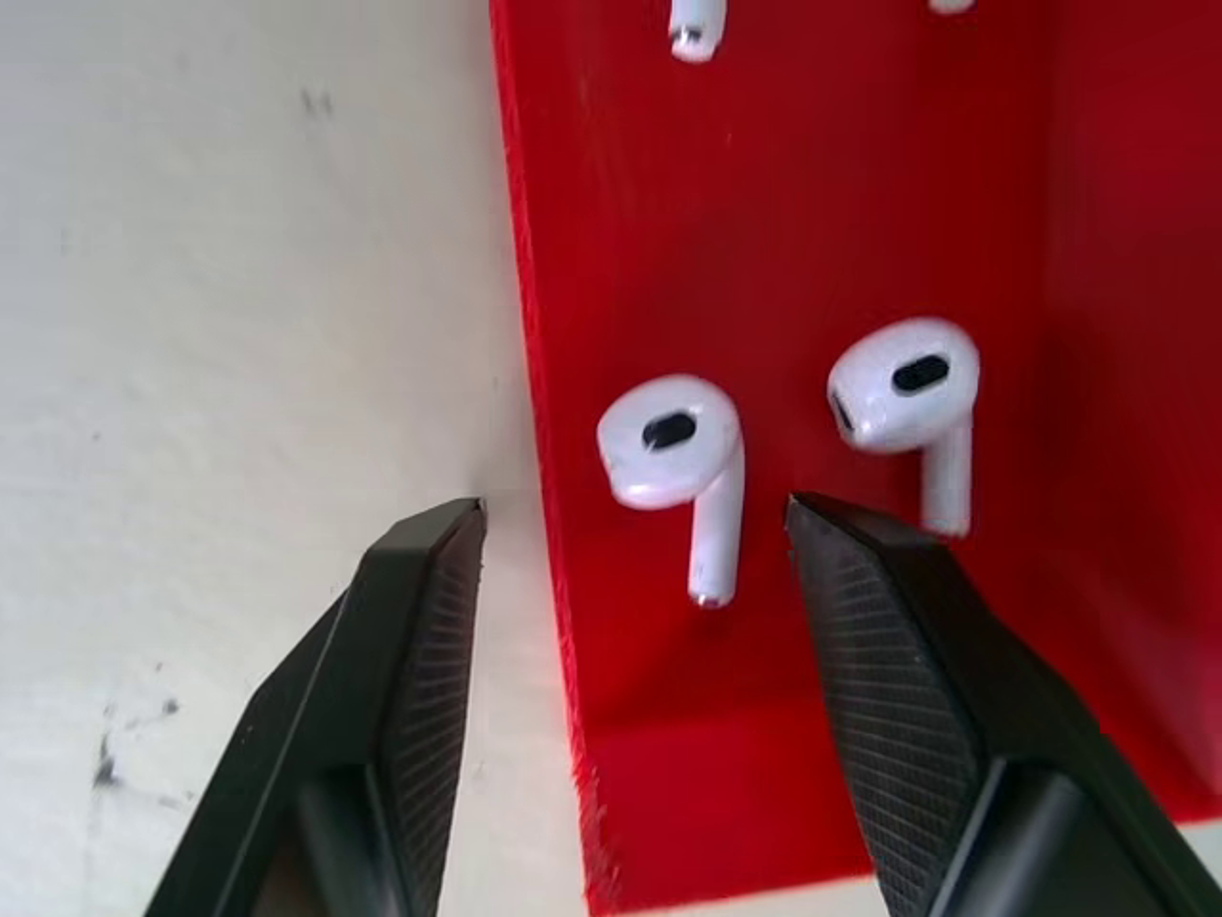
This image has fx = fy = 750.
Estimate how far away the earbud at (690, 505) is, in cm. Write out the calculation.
Actual size ≈ 3.2 cm
Edges: (651, 380), (722, 605)
Size in the image = sqrt((722 - 651)^2 + (605 - 380)^2) = 236 px
Distance from the camera = focal length * actual size / size in the image = 750 * 3.2 / 236 = 10.2 cm
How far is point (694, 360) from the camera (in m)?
0.102
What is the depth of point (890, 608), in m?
0.069
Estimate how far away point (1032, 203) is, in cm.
10.2
